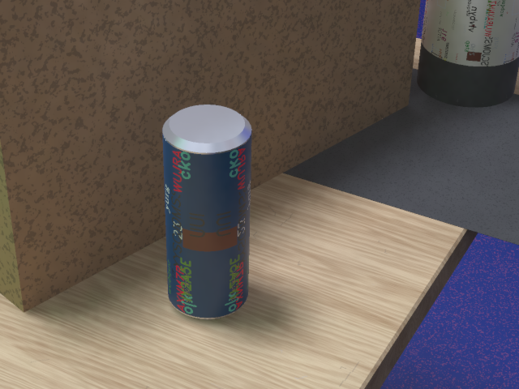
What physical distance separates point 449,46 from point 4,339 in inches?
17.83

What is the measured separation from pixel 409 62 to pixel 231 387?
37.4 cm

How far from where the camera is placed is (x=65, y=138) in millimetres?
645

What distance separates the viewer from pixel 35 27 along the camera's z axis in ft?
1.943

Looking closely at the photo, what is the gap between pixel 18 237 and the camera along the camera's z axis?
651 millimetres

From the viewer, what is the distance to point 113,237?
28.15 inches

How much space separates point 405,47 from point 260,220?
21.2cm

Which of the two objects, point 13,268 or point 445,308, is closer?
point 13,268

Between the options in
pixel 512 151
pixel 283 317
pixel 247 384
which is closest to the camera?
pixel 247 384

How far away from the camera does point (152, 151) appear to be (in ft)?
2.317

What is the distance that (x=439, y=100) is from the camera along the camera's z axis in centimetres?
92.6

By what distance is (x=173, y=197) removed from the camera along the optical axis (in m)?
0.633

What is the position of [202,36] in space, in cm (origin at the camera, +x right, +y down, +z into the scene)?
(-3.8, -10.4, 69.4)

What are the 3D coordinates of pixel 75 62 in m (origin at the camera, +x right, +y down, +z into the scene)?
(-0.109, -0.078, 0.625)

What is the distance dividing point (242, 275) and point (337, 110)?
22.3cm

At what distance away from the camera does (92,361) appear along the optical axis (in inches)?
25.49

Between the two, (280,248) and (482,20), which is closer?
(280,248)

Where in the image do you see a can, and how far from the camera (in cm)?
(207, 210), 62.7 cm
